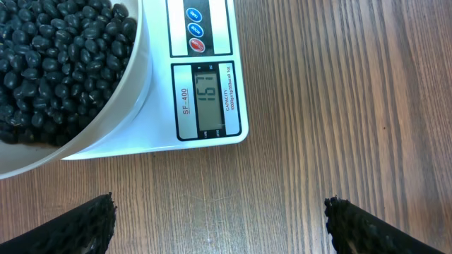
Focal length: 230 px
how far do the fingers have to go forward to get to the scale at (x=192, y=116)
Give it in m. 0.111 m ahead.
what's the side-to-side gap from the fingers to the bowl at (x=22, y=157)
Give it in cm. For the bowl at (x=22, y=157): 13.4 cm to the left.
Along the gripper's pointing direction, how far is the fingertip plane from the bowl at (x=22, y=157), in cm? 5.5 cm or so.
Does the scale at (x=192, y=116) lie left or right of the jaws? For the scale at (x=192, y=116), it's left.
